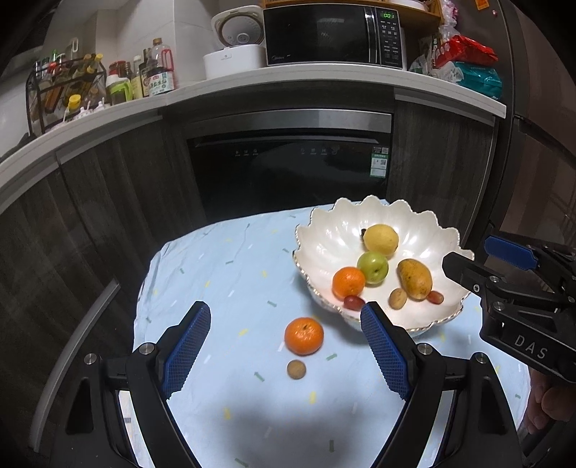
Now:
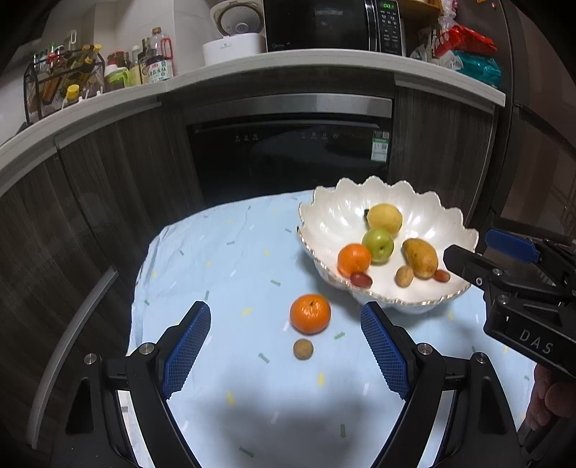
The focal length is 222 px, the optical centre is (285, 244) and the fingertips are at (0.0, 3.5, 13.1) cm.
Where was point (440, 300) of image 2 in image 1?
[431, 325]
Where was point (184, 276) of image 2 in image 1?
[184, 295]
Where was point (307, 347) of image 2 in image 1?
[300, 368]
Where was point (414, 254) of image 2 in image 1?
[408, 277]
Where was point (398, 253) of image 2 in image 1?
[393, 274]
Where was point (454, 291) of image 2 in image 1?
[445, 316]
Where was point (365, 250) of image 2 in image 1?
[359, 273]
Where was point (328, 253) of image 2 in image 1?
[323, 275]
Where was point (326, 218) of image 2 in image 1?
[323, 239]
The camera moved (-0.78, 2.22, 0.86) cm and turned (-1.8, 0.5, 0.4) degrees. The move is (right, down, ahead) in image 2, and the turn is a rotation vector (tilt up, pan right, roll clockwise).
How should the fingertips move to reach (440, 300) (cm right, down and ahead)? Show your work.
Same point in image 1: (431, 325)
Lens distortion: too large to triangulate
Depth: about 18.6 cm
Right of the camera: about 16.3 cm
Down from the camera: about 5.8 cm
Offset = (right, down, depth) - fingertips = (16.3, 5.8, 18.6) - (0.0, 3.5, 13.1) = (16.3, 2.3, 5.5) cm
Between the fingers? no
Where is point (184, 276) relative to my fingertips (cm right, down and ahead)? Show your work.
Same point in image 1: (184, 295)
Lens distortion: too large to triangulate
Depth: about 31.6 cm
Right of the camera: about -15.7 cm
Down from the camera: about 4.9 cm
Offset = (right, down, depth) - fingertips = (-15.7, 4.9, 31.6) - (0.0, 3.5, 13.1) = (-15.7, 1.4, 18.5) cm
Between the fingers? no
